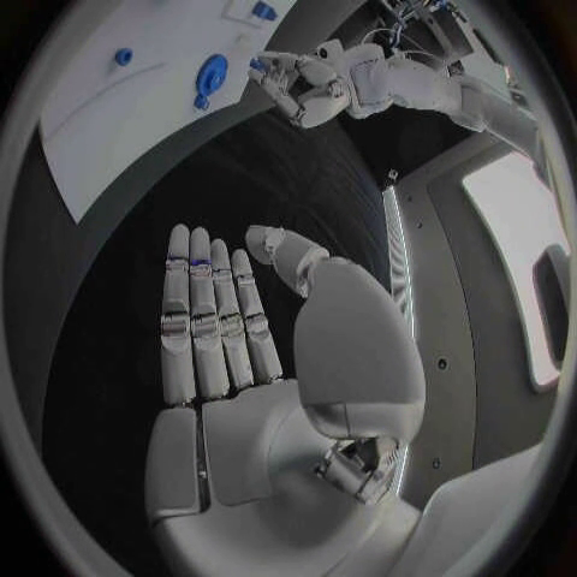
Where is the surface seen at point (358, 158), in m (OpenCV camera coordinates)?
(1.250, -1.734, 2.200)

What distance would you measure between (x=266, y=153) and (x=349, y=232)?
2.881ft

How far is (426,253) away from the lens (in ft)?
5.019

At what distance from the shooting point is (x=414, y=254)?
1.686 metres

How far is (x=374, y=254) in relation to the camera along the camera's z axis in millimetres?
1662

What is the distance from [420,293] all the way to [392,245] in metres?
0.861

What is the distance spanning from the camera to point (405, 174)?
2.328 metres

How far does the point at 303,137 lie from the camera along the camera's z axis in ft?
3.979

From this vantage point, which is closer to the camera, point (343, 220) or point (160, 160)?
point (160, 160)

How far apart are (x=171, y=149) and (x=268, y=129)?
1042 mm

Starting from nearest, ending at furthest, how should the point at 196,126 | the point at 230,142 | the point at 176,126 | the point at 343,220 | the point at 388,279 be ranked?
the point at 176,126 → the point at 196,126 → the point at 230,142 → the point at 343,220 → the point at 388,279

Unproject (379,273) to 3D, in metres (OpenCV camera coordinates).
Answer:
(1.090, -0.132, 1.660)

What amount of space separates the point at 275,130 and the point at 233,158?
51.8 centimetres

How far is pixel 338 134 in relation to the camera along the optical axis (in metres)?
1.847

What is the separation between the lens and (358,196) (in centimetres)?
172.6

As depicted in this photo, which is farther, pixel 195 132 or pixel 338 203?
pixel 338 203

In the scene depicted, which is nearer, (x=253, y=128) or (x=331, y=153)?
(x=253, y=128)

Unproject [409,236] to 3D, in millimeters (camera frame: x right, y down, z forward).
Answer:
(1792, -591, 1859)

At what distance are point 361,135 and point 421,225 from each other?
163.3 cm

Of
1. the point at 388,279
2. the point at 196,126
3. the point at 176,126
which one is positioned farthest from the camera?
the point at 388,279

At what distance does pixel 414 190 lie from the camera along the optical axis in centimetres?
202.8

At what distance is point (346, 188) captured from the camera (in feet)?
5.047

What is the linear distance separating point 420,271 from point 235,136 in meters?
2.136
